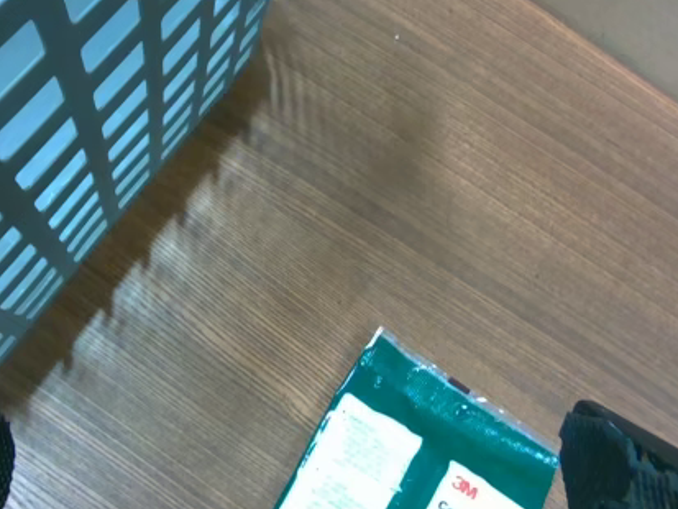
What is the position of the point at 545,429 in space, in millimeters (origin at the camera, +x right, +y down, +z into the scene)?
(129, 110, 349)

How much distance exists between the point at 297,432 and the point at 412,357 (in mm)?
85

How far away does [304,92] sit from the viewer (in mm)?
385

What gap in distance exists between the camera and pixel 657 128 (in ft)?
1.461

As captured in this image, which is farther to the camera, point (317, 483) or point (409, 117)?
point (409, 117)

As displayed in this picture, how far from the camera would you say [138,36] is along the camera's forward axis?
177 millimetres

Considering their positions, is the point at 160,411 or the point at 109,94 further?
the point at 160,411

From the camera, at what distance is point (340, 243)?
1.168 ft

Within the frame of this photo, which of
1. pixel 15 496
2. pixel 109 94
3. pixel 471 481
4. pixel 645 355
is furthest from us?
pixel 645 355

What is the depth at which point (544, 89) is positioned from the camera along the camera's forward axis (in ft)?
1.421

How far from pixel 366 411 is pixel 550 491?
0.126 m

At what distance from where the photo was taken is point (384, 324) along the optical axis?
1.136 ft

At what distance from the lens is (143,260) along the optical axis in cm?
32.3

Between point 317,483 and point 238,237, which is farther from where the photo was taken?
point 238,237

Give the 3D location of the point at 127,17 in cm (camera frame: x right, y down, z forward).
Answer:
(-6.8, -7.6, 16.3)

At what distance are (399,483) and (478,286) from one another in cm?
13.8

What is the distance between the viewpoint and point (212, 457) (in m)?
0.300

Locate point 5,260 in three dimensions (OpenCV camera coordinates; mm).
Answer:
(-123, 2, 186)

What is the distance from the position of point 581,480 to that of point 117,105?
187 mm

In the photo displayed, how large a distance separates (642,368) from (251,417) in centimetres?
26.4

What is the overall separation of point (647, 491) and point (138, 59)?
19.0cm

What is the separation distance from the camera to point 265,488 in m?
0.301

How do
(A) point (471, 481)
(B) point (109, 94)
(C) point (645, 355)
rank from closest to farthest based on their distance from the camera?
1. (B) point (109, 94)
2. (A) point (471, 481)
3. (C) point (645, 355)
